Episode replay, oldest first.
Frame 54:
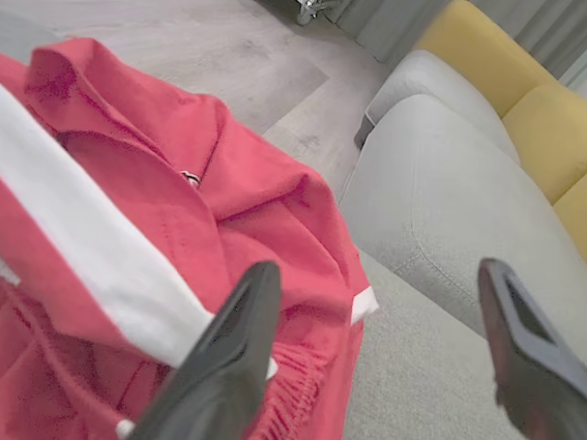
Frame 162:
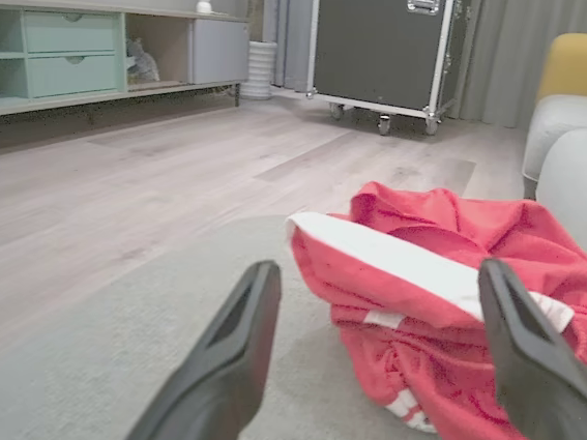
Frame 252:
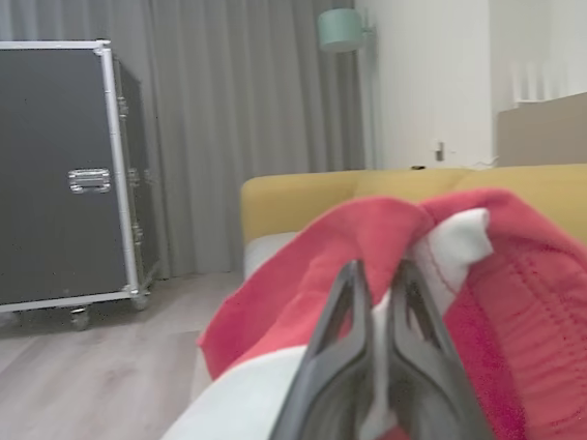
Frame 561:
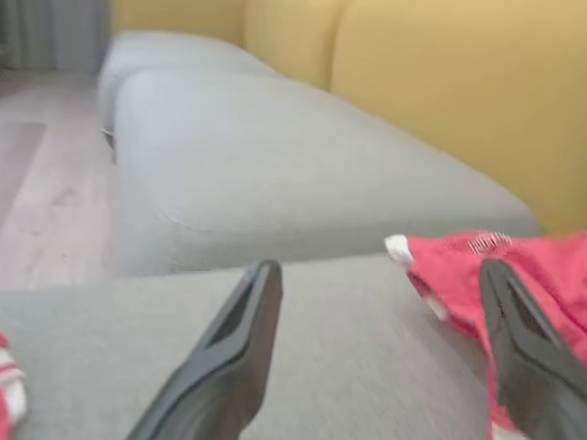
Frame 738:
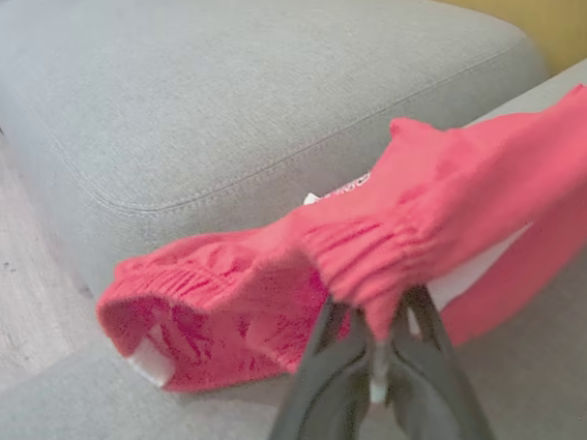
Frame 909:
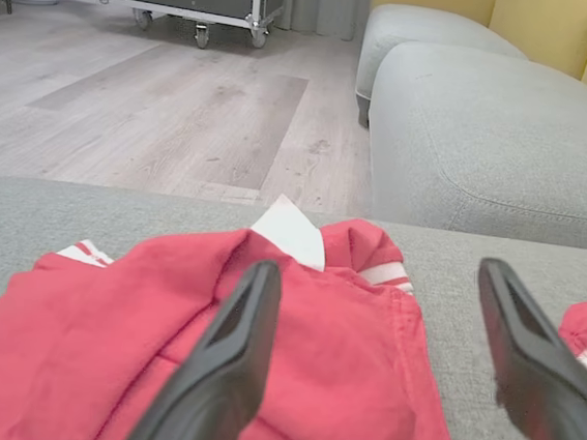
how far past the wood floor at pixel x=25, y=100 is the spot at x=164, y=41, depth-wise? Close to 94 cm.
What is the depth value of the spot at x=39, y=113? That's 151 cm.
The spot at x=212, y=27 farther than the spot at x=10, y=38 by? Close to 65 cm.
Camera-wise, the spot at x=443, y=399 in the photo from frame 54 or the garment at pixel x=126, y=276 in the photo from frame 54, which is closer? It's the garment at pixel x=126, y=276 in the photo from frame 54.
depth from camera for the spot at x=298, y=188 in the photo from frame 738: Somewhere near 45 cm.
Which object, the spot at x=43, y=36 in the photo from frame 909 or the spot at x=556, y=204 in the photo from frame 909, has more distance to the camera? The spot at x=43, y=36 in the photo from frame 909 is deeper.
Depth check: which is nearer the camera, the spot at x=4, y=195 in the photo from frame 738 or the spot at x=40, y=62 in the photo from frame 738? That's the spot at x=40, y=62 in the photo from frame 738.
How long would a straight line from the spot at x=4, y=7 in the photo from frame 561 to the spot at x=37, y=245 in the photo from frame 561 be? ~235 cm
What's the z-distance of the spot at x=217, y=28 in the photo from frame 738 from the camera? Somewhere near 65 cm.
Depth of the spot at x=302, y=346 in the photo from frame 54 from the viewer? It's 19 cm away.
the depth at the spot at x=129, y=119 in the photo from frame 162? I'd estimate 250 cm.
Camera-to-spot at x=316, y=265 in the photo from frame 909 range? Roughly 22 cm.
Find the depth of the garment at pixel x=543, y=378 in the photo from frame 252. Roughly 10 cm.
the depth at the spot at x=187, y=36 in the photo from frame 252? Estimated at 353 cm.
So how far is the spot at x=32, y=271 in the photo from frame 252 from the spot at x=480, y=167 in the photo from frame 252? Roughly 200 cm in a straight line.
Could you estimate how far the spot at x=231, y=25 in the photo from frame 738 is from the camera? Around 65 cm.
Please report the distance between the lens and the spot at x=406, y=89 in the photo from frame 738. The camera is 50 cm from the spot at x=406, y=89 in the photo from frame 738.
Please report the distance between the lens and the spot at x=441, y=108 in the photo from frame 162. Roughly 279 cm from the viewpoint.
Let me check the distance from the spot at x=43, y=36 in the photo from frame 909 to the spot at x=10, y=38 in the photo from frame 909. Around 13 cm.
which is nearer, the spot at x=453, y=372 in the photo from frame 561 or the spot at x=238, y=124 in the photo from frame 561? That would be the spot at x=453, y=372 in the photo from frame 561.
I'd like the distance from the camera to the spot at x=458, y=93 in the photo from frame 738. Approximately 52 cm.
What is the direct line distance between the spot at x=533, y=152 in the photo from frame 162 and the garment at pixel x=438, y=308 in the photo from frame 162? It's about 171 cm.
